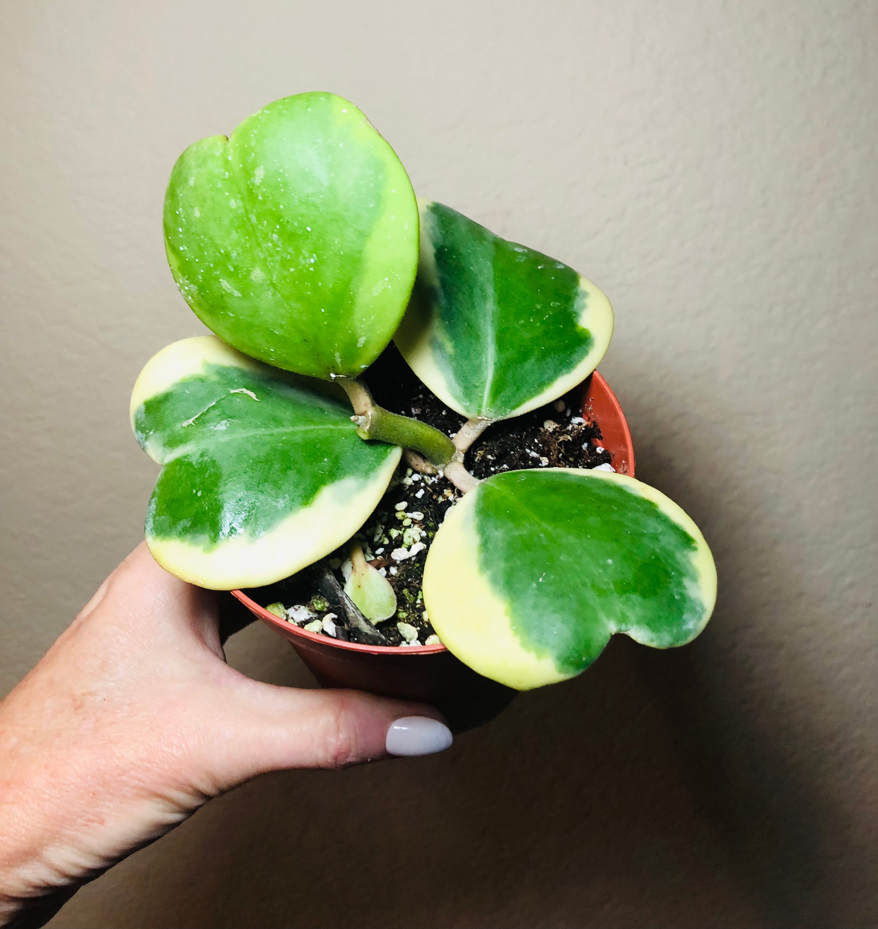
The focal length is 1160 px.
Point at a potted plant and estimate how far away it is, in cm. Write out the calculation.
Position in the image: (368, 465)
Edge pixels: (187, 149), (582, 669)
Size in the image = √((582 − 187)² + (669 − 149)²) = 653 px
Actual size ≈ 15.5 cm
Distance from the camera = focal length × actual size ÷ size in the image = 1160 × 15.5 ÷ 653 = 27.5 cm
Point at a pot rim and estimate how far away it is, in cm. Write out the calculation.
Position in the image: (414, 649)
Edge pixels: (306, 638), (626, 426)
Size in the image = √((626 − 306)² + (638 − 426)²) = 384 px
Actual size ≈ 9.7 cm
Distance from the camera = focal length × actual size ÷ size in the image = 1160 × 9.7 ÷ 384 = 29.3 cm
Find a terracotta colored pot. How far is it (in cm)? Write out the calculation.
Position in the image: (437, 661)
Edge pixels: (368, 691), (630, 435)
Size in the image = √((630 − 368)² + (691 − 435)²) = 366 px
Actual size ≈ 10.2 cm
Distance from the camera = focal length × actual size ÷ size in the image = 1160 × 10.2 ÷ 366 = 32.3 cm
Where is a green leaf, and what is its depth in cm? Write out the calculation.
Position in the image: (563, 574)
Edge pixels: (424, 588), (711, 557)
Size in the image = √((711 − 424)² + (588 − 557)²) = 289 px
Actual size ≈ 6.5 cm
Distance from the camera = focal length × actual size ÷ size in the image = 1160 × 6.5 ÷ 289 = 26.1 cm
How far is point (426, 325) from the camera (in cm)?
29.7
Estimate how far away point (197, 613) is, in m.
0.36
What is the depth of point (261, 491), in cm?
27.1
